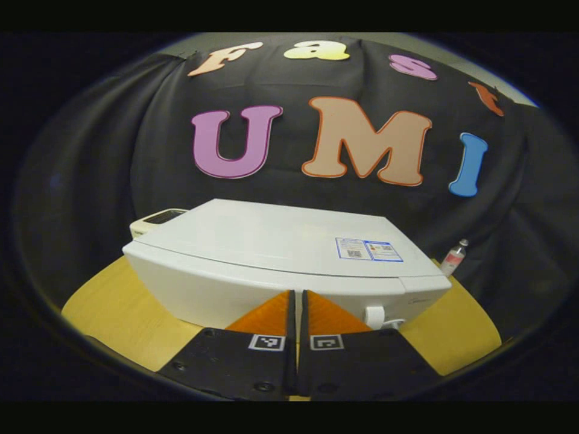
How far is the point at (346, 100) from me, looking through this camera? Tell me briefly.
Close to 423 mm.

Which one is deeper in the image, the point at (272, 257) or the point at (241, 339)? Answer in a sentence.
My answer is the point at (272, 257).

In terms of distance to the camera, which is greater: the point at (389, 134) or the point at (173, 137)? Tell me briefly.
The point at (173, 137).

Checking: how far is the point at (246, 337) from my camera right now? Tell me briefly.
72 mm from the camera.

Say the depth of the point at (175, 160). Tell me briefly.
588 mm or so.

